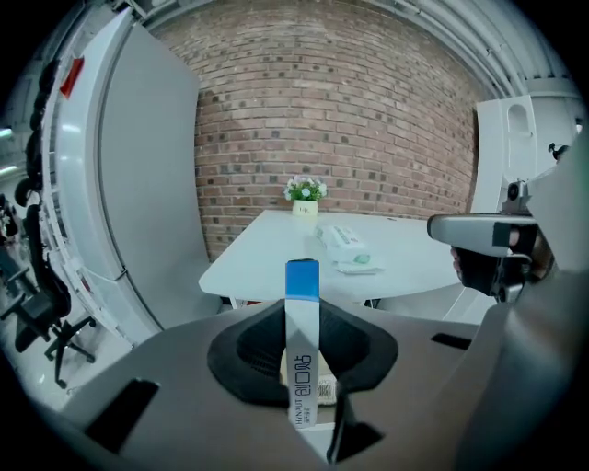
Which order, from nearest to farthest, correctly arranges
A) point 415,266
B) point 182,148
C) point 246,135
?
1. point 415,266
2. point 182,148
3. point 246,135

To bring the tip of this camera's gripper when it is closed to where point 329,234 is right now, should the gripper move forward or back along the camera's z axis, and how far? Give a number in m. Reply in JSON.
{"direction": "forward", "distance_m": 0.201}

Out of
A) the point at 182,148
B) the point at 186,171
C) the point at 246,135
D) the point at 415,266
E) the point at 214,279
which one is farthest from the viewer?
the point at 246,135

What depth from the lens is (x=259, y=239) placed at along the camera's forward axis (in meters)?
0.395

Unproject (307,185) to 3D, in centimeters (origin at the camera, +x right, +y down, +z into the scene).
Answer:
(5.7, -22.0, 60.6)

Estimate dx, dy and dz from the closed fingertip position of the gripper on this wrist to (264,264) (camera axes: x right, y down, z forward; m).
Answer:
(-0.073, 0.011, 0.175)

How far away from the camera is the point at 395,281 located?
23.7 cm

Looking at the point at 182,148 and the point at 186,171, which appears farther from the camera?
the point at 186,171

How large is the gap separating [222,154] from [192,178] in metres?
0.203

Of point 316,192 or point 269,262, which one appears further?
point 316,192

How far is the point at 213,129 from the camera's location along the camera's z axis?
0.576 metres

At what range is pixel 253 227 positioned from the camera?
0.486 m

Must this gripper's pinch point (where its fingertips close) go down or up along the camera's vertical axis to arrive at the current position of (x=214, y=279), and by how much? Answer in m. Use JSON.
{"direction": "down", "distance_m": 0.031}

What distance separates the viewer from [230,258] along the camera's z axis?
293 millimetres

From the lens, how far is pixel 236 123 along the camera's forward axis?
57.8 centimetres

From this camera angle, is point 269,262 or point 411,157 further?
point 411,157

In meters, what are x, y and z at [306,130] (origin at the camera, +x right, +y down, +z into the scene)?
(0.055, -0.531, 0.611)

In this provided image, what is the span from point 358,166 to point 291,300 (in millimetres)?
813

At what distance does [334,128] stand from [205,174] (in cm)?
74.3

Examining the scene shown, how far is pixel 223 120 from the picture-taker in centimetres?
56.4

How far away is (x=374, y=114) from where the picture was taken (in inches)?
22.35

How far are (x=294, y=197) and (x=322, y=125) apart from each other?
41.9 centimetres

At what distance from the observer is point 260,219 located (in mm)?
585

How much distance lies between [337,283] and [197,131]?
963 millimetres

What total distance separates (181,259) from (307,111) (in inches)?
38.07

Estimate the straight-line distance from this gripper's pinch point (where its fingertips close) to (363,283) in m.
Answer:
0.181

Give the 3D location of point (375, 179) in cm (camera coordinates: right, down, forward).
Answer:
(46.4, -31.6, 71.5)
